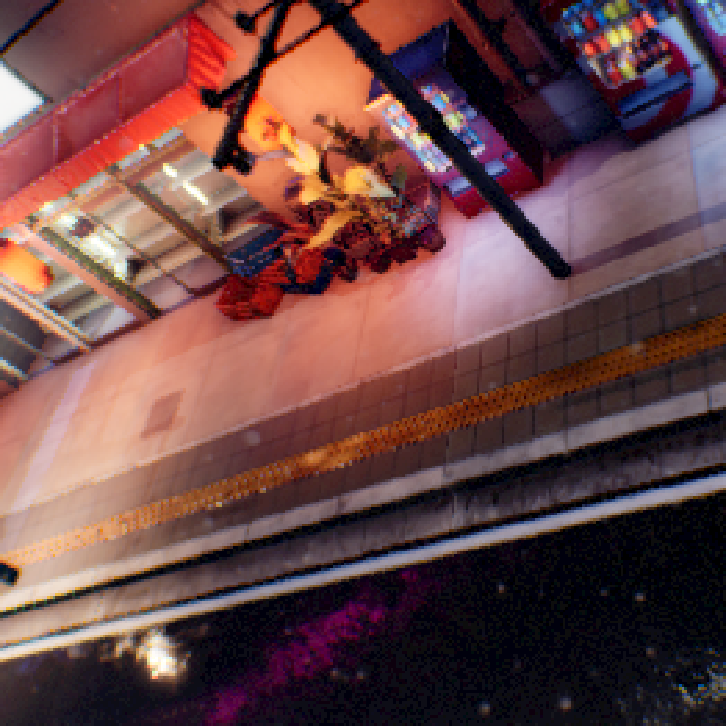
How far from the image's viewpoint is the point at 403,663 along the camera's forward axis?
8.33 metres

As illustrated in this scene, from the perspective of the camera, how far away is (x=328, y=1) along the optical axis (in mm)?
7028

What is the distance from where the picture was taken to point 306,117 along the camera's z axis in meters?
11.2

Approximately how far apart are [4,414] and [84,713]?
25.8ft

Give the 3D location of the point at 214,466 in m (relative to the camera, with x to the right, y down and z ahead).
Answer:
(-1.79, 1.22, 11.75)

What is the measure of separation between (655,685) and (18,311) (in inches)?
581

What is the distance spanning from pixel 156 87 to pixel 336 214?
2.60 meters

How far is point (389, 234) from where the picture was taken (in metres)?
11.4

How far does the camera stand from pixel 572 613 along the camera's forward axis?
24.2 ft

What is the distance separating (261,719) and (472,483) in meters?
3.01

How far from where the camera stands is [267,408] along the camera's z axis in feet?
38.3

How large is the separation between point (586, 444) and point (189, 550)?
209 inches

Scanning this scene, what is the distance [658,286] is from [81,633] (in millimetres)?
8378

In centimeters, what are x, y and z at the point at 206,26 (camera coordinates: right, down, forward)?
(-180, -400, 1025)

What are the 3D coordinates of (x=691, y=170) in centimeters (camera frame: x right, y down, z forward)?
(346, -204, 878)

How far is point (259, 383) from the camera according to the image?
12150 mm

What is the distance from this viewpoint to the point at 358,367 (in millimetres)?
10846

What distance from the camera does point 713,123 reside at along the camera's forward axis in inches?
351
